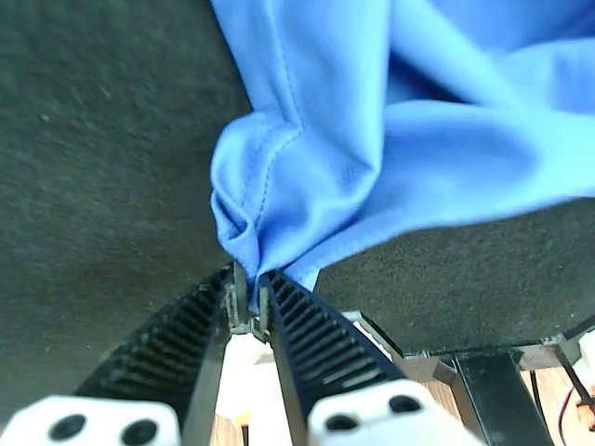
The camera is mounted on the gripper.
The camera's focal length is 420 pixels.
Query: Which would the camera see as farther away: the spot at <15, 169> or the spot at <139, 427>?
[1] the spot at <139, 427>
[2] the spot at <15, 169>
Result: 2
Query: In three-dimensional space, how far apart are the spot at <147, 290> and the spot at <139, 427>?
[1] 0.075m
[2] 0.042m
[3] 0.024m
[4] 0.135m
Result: 4
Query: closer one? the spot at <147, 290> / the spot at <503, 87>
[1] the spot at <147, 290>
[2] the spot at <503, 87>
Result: 2
